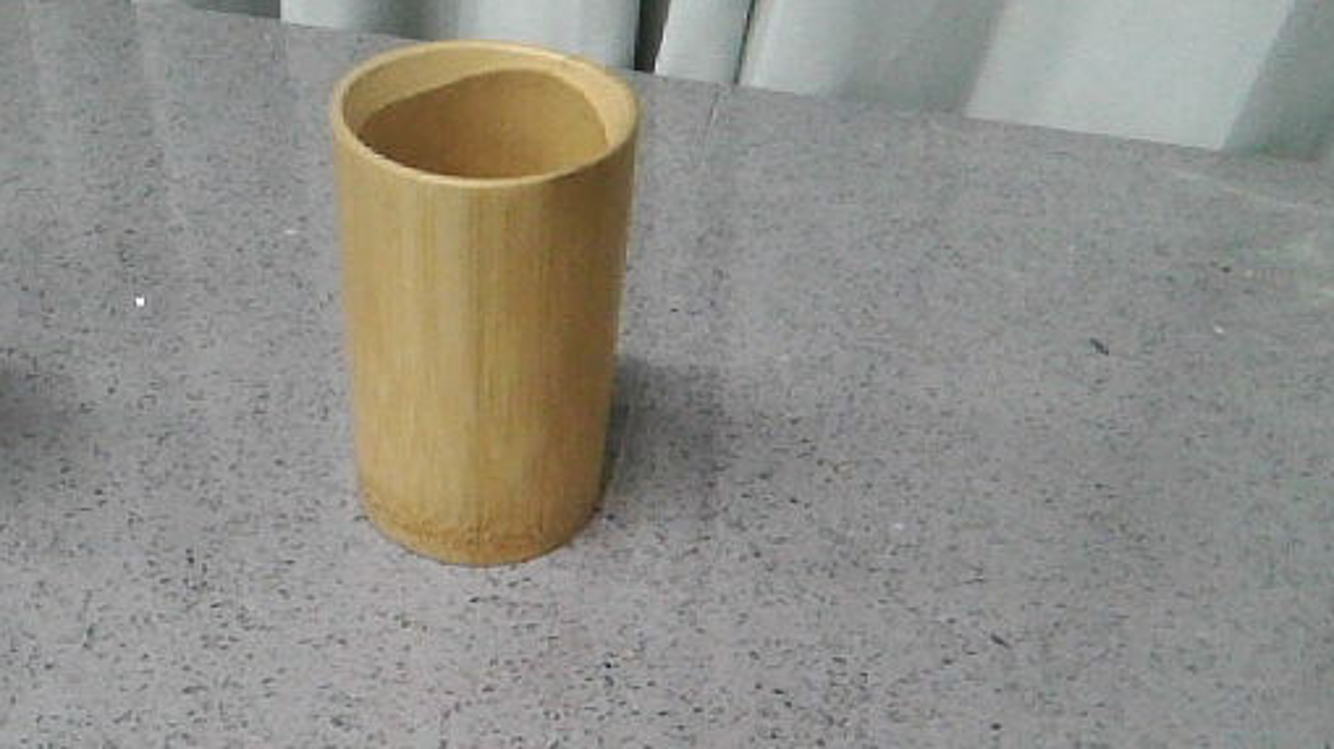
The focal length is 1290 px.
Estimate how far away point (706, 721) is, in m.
0.353
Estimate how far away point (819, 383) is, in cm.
47.1
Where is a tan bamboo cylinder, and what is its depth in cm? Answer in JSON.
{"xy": [480, 155], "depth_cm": 37.6}
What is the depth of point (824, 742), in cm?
35.0
